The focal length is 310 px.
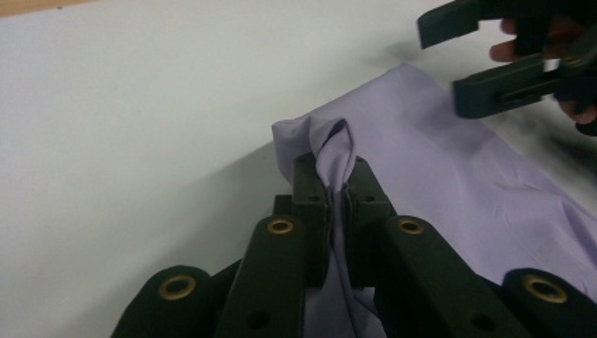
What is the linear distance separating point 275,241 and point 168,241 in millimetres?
81

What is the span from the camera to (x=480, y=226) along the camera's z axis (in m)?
0.17

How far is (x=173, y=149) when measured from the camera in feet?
0.51

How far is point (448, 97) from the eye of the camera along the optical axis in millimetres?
226

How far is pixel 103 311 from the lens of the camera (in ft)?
0.36

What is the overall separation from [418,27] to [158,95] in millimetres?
185

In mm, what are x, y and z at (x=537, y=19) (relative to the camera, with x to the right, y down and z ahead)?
(152, -96, 194)

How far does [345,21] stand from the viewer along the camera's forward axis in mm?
266

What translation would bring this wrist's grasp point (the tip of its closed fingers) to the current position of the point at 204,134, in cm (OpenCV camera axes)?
(-6.0, -2.6, 5.1)

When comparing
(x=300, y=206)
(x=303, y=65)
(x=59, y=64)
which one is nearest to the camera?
(x=300, y=206)

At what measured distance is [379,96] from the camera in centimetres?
20.4

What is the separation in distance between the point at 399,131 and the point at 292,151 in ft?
0.31

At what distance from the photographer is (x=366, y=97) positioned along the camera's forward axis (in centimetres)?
19.9

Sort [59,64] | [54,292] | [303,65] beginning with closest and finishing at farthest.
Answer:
[54,292] → [59,64] → [303,65]

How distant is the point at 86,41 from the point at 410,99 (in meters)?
0.21

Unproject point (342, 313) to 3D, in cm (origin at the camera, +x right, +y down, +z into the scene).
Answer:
(1.2, 4.0, 8.5)

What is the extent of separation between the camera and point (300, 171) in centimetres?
9.8

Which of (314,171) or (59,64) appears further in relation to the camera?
(59,64)

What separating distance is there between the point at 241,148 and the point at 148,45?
0.10 m

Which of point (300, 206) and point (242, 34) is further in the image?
point (242, 34)

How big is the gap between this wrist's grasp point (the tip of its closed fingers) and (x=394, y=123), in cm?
10.2

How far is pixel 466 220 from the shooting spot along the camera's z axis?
0.17m

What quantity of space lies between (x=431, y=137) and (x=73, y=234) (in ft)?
0.65

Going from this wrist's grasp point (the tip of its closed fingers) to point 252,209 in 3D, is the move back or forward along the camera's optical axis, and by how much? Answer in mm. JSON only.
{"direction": "forward", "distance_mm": 34}

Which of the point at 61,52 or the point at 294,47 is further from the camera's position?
the point at 294,47

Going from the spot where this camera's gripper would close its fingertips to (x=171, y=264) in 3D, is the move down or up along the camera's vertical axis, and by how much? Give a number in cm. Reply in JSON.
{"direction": "down", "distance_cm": 3.1}

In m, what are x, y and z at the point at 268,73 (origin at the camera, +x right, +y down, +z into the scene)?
(-0.020, -0.064, 0.204)
